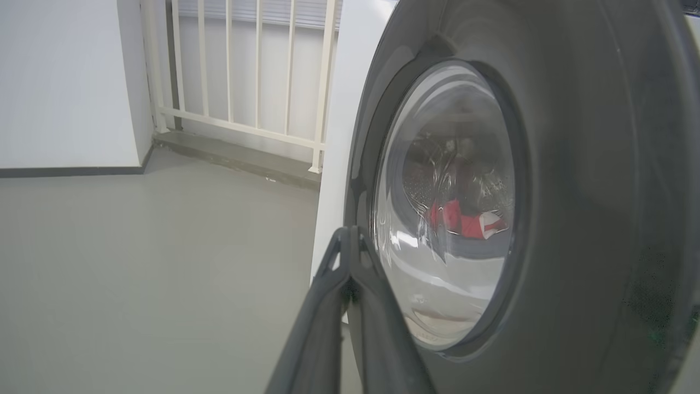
The nearer to the camera, of the spot at 194,132 and the spot at 117,176, is the spot at 117,176.
Of the spot at 345,143 and the spot at 146,69, the shallower in depth is the spot at 345,143.
Looking through the camera, the spot at 108,174 is about 4.4 ft away.
From where the picture was taken, the spot at 169,128 is about 5.3 ft away.
The camera sees the spot at 117,112 at a depth of 4.0 ft.
A string stretched from the spot at 194,132 to the spot at 345,143 would measure 4.9 ft.
